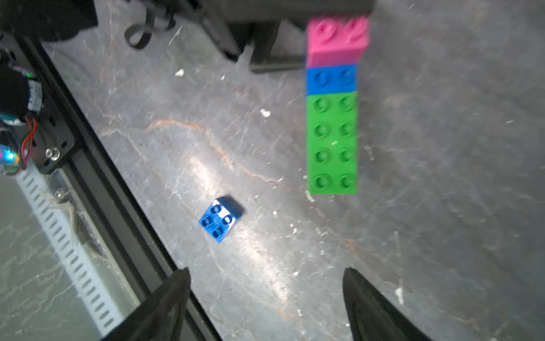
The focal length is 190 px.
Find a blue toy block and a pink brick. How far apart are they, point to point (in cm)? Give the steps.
Blue toy block: at (332, 79), depth ~ 12.4 cm
Pink brick: at (337, 38), depth ~ 10.8 cm
Difference in the image plane ~ 1.5 cm
Depth difference = 12.4 - 10.8 = 1.6 cm
Straight-line distance = sqrt(difference in the image plane**2 + depth difference**2) = sqrt(1.5**2 + 1.6**2) = 2.2 cm
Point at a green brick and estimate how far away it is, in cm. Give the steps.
Pixel: (332, 109)
Opposite edges: (307, 143), (356, 142)
Size in the image = sqrt((356 - 307)**2 + (143 - 142)**2) = 49 px
Actual size ~ 3.2 cm
Depth = focal length * actual size / size in the image = 190 * 3.2 / 49 = 12.4 cm
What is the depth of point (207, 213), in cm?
20.3
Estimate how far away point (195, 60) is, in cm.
22.9
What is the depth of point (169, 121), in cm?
23.3
